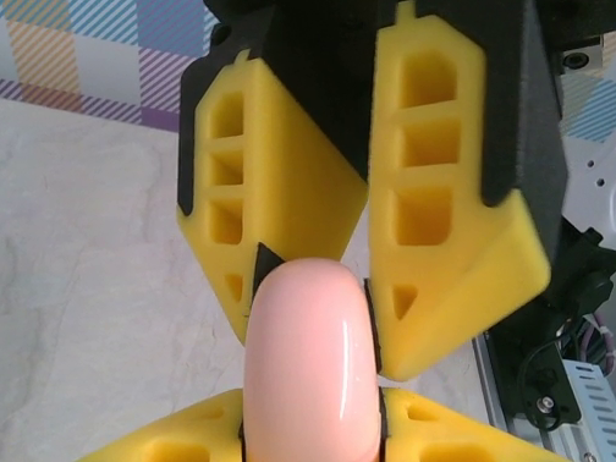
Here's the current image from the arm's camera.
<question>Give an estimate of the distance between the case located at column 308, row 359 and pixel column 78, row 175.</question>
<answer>Roughly 552 mm.</answer>
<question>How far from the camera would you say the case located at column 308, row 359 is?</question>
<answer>Depth: 64 mm.</answer>
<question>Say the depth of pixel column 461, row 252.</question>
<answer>74 mm, roughly.</answer>
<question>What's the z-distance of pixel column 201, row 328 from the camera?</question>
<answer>The camera is 421 mm from pixel column 201, row 328.</answer>
